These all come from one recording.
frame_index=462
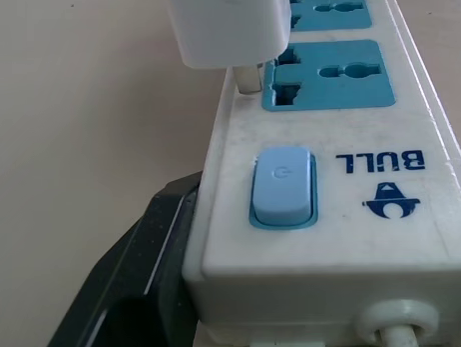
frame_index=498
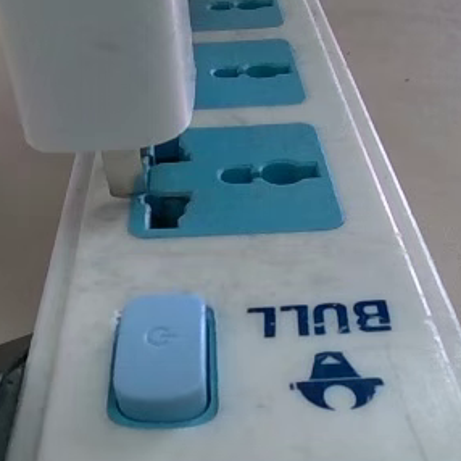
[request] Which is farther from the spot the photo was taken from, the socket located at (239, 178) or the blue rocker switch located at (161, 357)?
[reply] the socket
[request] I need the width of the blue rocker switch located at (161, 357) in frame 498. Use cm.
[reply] 1.1 cm
